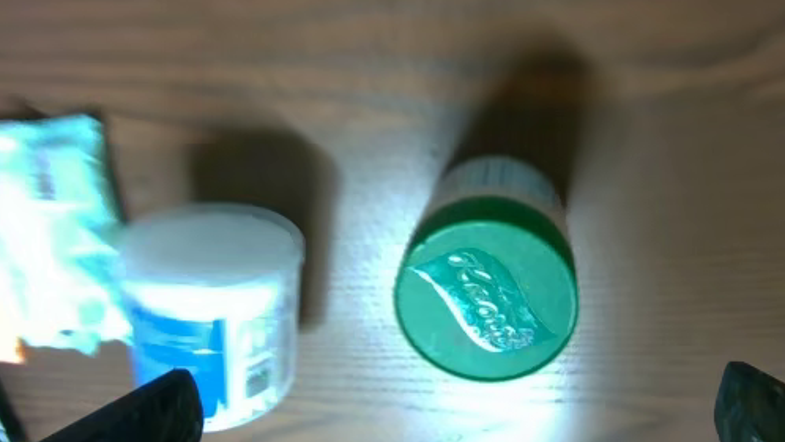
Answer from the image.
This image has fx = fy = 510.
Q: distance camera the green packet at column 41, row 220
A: Close to 26.4 centimeters.
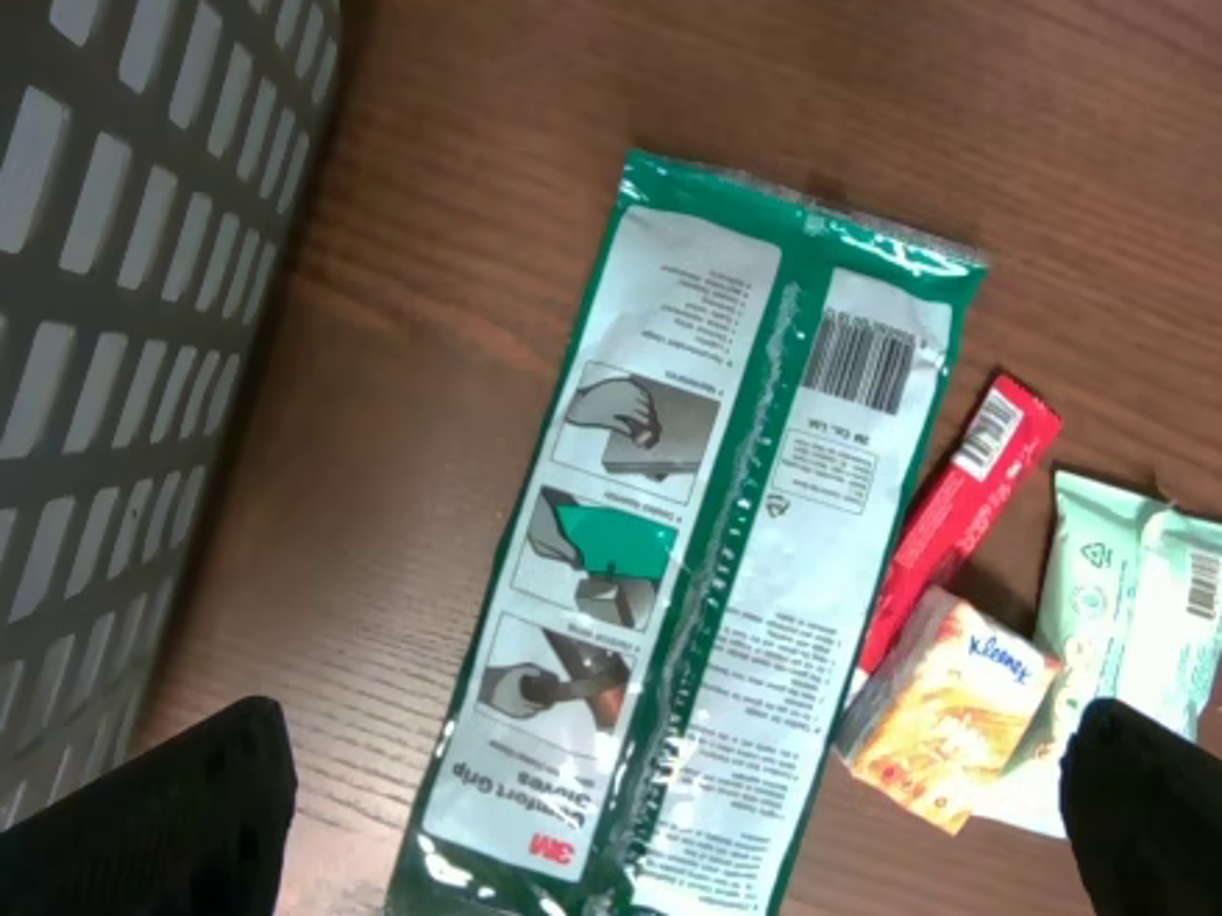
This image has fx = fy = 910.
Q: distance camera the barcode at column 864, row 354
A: Close to 32.8 centimeters.
